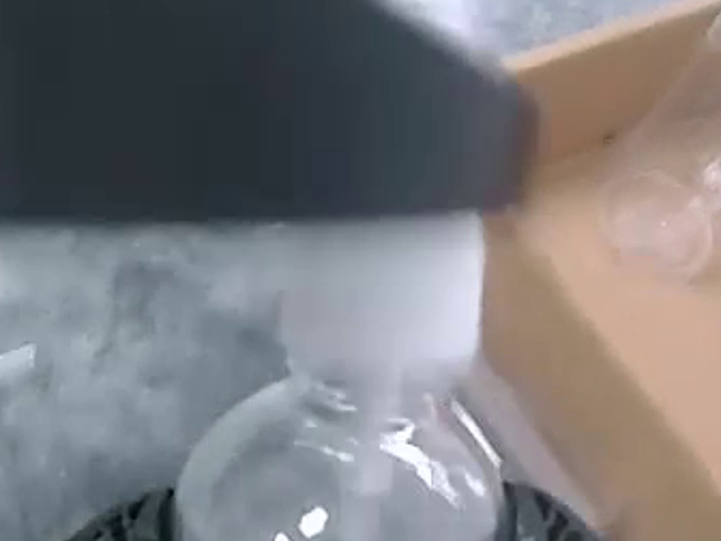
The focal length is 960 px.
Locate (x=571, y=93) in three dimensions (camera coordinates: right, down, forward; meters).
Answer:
(0.057, -0.048, 0.265)

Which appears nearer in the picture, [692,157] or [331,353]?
[331,353]

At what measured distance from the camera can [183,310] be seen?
22.5 centimetres

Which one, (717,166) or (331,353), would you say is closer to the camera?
(331,353)

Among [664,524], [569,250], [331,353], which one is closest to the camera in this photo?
[331,353]

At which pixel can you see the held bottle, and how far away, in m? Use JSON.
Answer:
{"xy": [331, 518], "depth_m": 0.124}

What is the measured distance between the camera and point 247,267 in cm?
23.6

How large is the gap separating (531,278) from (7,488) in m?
0.117

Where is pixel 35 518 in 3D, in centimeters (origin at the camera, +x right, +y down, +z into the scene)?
(-6.5, 5.0, 19.2)

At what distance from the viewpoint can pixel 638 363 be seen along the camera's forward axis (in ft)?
0.838

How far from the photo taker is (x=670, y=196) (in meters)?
0.289

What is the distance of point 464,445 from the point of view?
0.128 metres

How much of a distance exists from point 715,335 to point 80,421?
0.563 ft

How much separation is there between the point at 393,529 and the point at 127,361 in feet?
0.352

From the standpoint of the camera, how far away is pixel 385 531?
124mm

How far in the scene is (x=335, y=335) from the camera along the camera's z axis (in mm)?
123

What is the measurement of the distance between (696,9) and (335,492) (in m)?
0.196

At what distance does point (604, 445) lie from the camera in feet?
0.679
